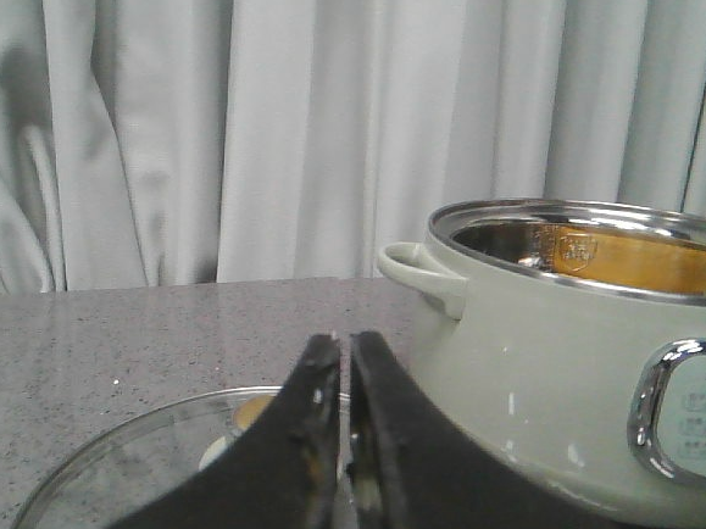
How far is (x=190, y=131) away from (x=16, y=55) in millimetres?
169

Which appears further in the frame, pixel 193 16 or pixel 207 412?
pixel 193 16

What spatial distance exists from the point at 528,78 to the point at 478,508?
0.716m

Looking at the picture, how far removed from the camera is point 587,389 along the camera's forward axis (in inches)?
11.79

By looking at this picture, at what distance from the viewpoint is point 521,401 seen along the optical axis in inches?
12.51

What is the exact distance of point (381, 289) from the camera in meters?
0.685

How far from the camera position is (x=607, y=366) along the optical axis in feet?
0.961

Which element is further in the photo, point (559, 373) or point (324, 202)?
point (324, 202)

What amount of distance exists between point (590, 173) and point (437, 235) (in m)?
0.506

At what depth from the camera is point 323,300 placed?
2.100 ft

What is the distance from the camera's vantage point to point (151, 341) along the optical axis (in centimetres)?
52.3

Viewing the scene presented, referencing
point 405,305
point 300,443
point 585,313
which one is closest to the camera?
point 300,443

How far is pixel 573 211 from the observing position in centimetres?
49.5

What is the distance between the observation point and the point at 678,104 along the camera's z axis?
79.5cm

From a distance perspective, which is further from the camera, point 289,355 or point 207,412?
point 289,355

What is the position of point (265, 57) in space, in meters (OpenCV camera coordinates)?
(-0.089, -0.209, 0.598)

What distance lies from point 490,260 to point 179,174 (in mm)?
415

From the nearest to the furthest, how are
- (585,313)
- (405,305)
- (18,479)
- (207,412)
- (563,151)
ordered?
(585,313), (18,479), (207,412), (405,305), (563,151)

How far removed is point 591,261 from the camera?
1.616 feet

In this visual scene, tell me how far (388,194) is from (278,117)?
159 millimetres

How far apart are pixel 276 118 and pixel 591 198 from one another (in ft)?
1.434

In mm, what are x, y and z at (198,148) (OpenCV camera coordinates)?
(-161, -121, 617)

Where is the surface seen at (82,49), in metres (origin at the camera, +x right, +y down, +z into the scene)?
(-0.253, -0.201, 0.554)
